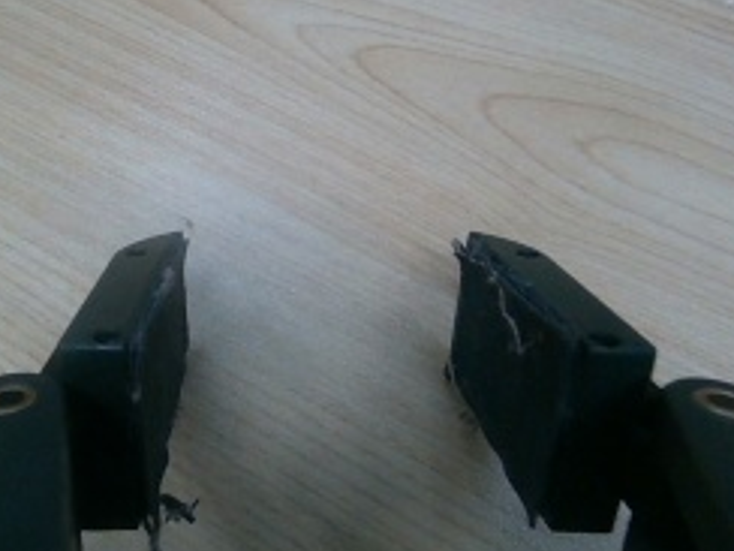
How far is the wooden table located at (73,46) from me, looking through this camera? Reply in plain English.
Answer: In camera coordinates, the wooden table located at (73,46) has a depth of 14.3cm.
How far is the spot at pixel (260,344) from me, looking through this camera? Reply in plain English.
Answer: In camera coordinates, the spot at pixel (260,344) has a depth of 11.5cm.
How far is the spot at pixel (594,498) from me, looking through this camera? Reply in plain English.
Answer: In camera coordinates, the spot at pixel (594,498) has a depth of 7.6cm.
